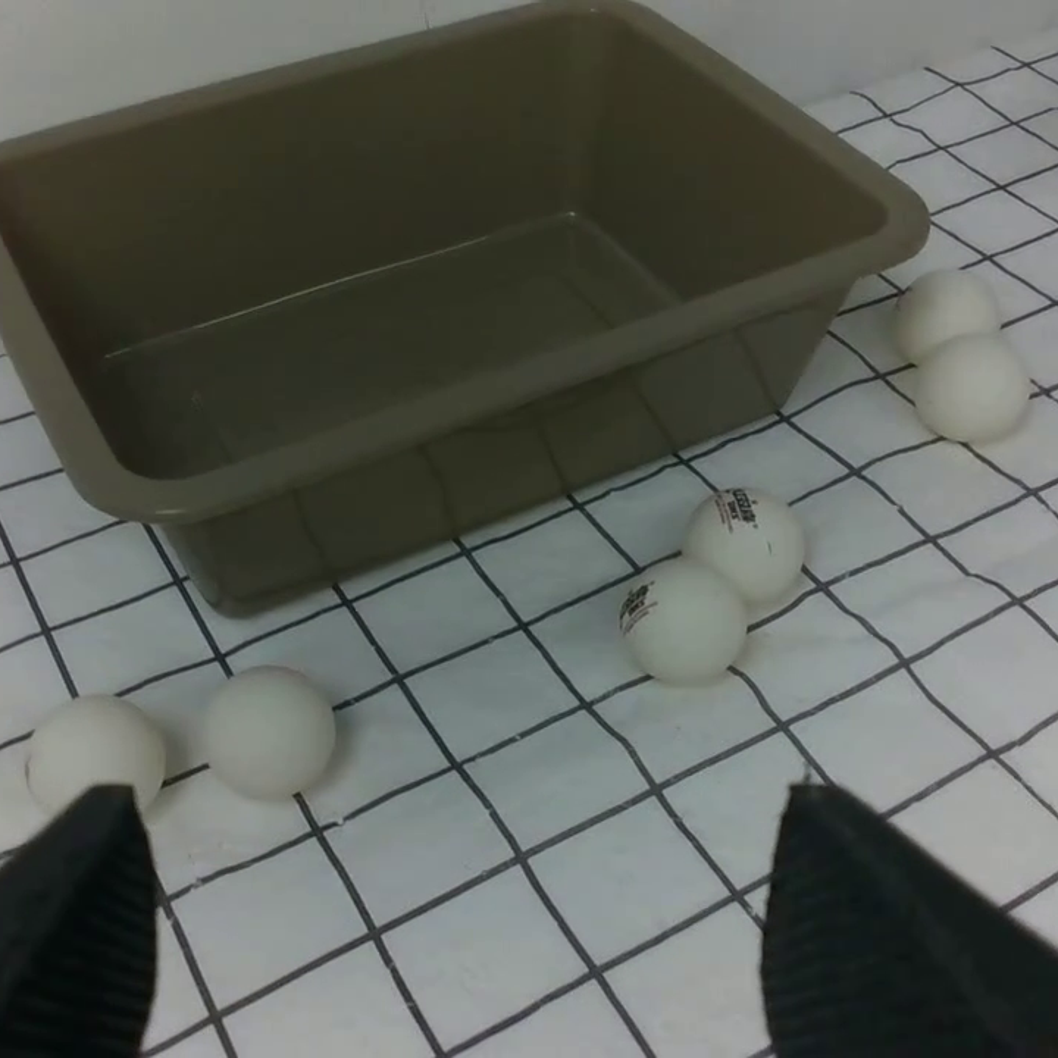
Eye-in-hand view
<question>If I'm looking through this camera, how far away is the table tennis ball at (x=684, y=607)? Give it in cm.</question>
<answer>Maybe 40.7 centimeters.</answer>
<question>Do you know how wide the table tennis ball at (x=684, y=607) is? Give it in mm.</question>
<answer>Approximately 38 millimeters.</answer>
